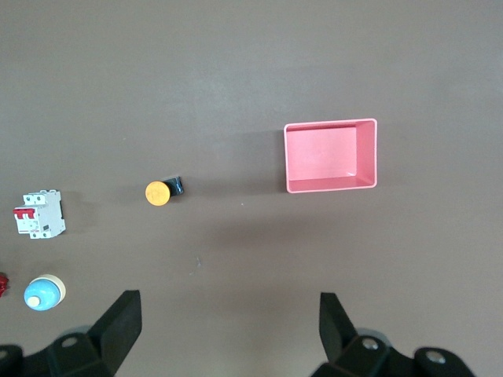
After mirroring the image left-to-right, is the yellow button at pixel (158, 194) on the right or left side?
=> Right
If the gripper must move toward the yellow button at pixel (158, 194), should it shift right or left in this view?
=> Left
